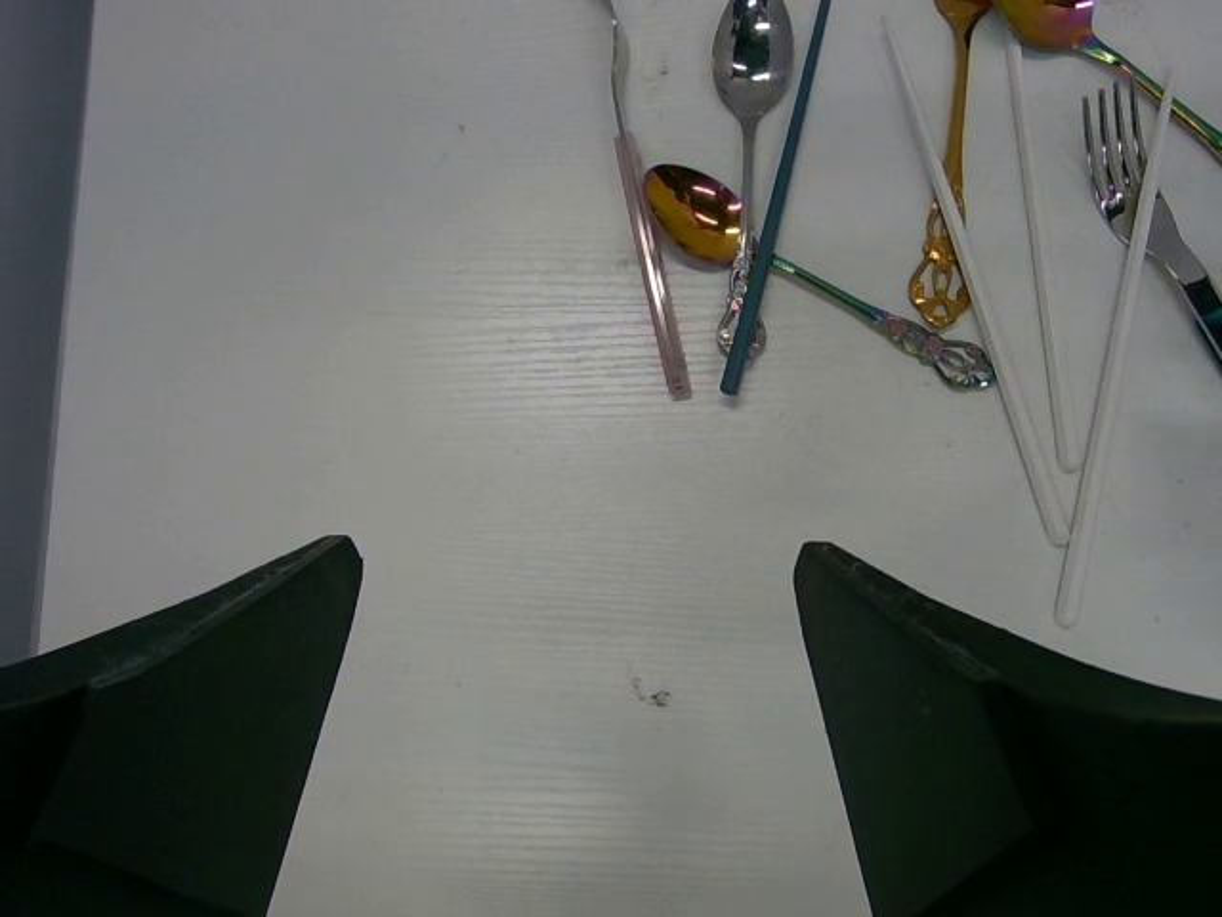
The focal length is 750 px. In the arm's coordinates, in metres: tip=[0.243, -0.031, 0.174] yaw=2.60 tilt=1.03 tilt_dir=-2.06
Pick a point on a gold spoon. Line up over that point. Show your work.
Gold spoon: pixel (944, 300)
Going straight down, the gripper lands at: (627, 569)
Gap right in the picture ≈ 0.131 m
Gap up in the picture ≈ 0.109 m
Picture right, in the arm's axes = (cos(yaw), sin(yaw)) = (cos(2.60), sin(2.60)) = (-0.857, 0.516)
Picture up, in the arm's axes = (-sin(yaw), cos(yaw)) = (-0.516, -0.857)
Move = gap right × picture right + gap up × picture up = 0.131 × (-0.857, 0.516) + 0.109 × (-0.516, -0.857) = (-0.169, -0.026) m
Target = tip + move = (0.243, -0.031) + (-0.169, -0.026) = (0.074, -0.057) m
Length of the move = √((-0.169)² + (-0.026)²) = 0.171 m
Lined up before moving (within 0.02 m)? 0.171 ≥ 0.02, so no
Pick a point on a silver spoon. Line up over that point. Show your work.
Silver spoon: pixel (753, 42)
Going straight down, the gripper lands at: (627, 569)
Gap right in the picture ≈ 0.055 m
Gap up in the picture ≈ 0.219 m
Picture right, in the arm's axes = (cos(yaw), sin(yaw)) = (cos(2.60), sin(2.60)) = (-0.857, 0.516)
Picture up, in the arm's axes = (-sin(yaw), cos(yaw)) = (-0.516, -0.857)
Move = gap right × picture right + gap up × picture up = 0.055 × (-0.857, 0.516) + 0.219 × (-0.516, -0.857) = (-0.160, -0.159) m
Target = tip + move = (0.243, -0.031) + (-0.160, -0.159) = (0.083, -0.190) m
Length of the move = √((-0.160)² + (-0.159)²) = 0.226 m
Lined up before moving (within 0.02 m)? 0.226 ≥ 0.02, so no
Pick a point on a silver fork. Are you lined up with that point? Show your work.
Silver fork: pixel (1117, 157)
Going straight down, the gripper lands at: (627, 569)
Gap right in the picture ≈ 0.204 m
Gap up in the picture ≈ 0.167 m
Picture right, in the arm's axes = (cos(yaw), sin(yaw)) = (cos(2.60), sin(2.60)) = (-0.857, 0.516)
Picture up, in the arm's axes = (-sin(yaw), cos(yaw)) = (-0.516, -0.857)
Move = gap right × picture right + gap up × picture up = 0.204 × (-0.857, 0.516) + 0.167 × (-0.516, -0.857) = (-0.261, -0.038) m
Target = tip + move = (0.243, -0.031) + (-0.261, -0.038) = (-0.018, -0.069) m
Length of the move = √((-0.261)² + (-0.038)²) = 0.264 m
Lined up (within 0.02 m)? 0.264 ≥ 0.02, so no
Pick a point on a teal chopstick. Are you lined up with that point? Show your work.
Teal chopstick: pixel (736, 363)
Going straight down, the gripper lands at: (627, 569)
Gap right in the picture ≈ 0.044 m
Gap up in the picture ≈ 0.082 m
Picture right, in the arm's axes = (cos(yaw), sin(yaw)) = (cos(2.60), sin(2.60)) = (-0.857, 0.516)
Picture up, in the arm's axes = (-sin(yaw), cos(yaw)) = (-0.516, -0.857)
Move = gap right × picture right + gap up × picture up = 0.044 × (-0.857, 0.516) + 0.082 × (-0.516, -0.857) = (-0.080, -0.048) m
Target = tip + move = (0.243, -0.031) + (-0.080, -0.048) = (0.163, -0.079) m
Length of the move = √((-0.080)² + (-0.048)²) = 0.093 m
Lined up (within 0.02 m)? 0.093 ≥ 0.02, so no
